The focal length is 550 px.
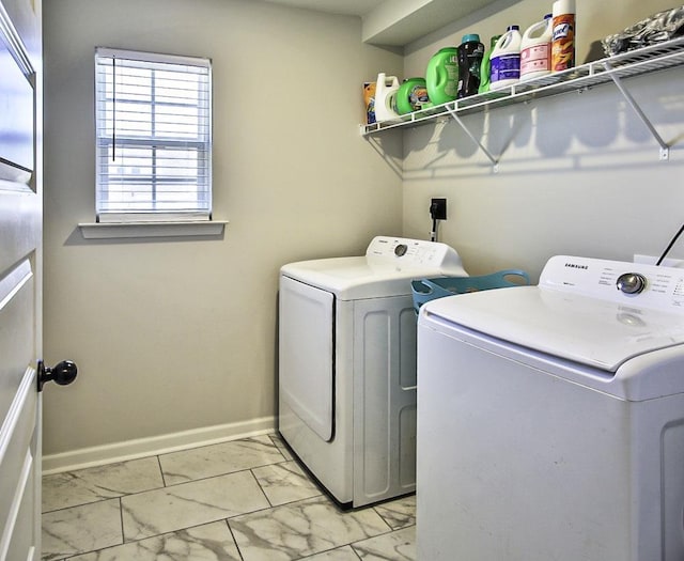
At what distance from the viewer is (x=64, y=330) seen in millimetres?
2406

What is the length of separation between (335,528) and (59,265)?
62.8 inches

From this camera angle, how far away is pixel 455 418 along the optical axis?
1.43 metres

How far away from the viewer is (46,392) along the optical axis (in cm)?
239

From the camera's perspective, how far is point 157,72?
2.46 metres

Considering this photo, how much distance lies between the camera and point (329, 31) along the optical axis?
9.18 ft

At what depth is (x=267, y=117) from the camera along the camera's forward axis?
8.85ft

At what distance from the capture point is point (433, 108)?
227cm

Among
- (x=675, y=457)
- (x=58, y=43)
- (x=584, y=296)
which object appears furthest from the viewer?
(x=58, y=43)

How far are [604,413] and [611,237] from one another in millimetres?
1007

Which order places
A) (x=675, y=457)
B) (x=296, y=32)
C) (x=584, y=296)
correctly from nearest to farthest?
(x=675, y=457)
(x=584, y=296)
(x=296, y=32)

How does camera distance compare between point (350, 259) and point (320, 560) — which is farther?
point (350, 259)

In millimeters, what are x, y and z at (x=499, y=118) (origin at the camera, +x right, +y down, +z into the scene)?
(664, -684, 2297)

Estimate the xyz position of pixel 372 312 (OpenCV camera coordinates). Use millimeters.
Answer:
(119, 125, 2123)

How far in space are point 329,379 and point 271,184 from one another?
108 centimetres

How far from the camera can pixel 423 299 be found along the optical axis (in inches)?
77.4

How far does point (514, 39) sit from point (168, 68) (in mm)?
1512

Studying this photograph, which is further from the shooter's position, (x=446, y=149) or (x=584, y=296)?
(x=446, y=149)

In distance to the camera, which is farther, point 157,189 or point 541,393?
point 157,189

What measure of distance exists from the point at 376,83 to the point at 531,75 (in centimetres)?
118

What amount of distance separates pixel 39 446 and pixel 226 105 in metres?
1.93

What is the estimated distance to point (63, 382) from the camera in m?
0.98

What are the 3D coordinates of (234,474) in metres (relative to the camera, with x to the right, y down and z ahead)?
(-0.48, 0.87, 2.43)
